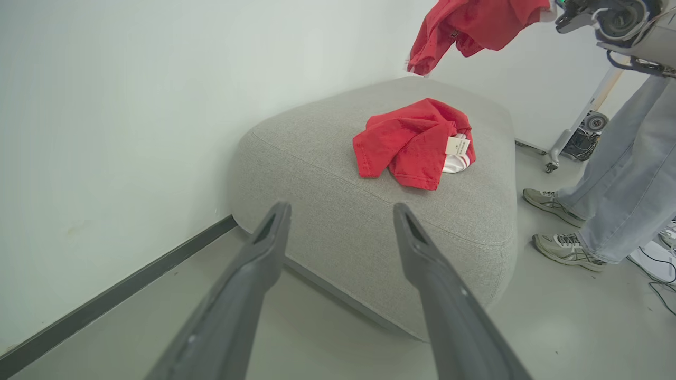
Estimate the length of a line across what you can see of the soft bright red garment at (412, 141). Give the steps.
Physical size ≈ 13.6 cm
Edges: (401, 108), (428, 189)
Size in pixels = sqrt((428 - 401)^2 + (189 - 108)^2) = 85 px
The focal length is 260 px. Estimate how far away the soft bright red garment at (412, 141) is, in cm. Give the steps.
Distance = focal length * physical size / size in pixels = 260 * 13.6 / 85 = 41.6 cm
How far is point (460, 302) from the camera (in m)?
0.08
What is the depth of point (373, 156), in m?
0.40
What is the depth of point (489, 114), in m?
0.83
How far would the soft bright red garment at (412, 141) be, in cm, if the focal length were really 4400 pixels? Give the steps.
Distance = focal length * physical size / size in pixels = 4400 * 13.6 / 85 = 704.0 cm
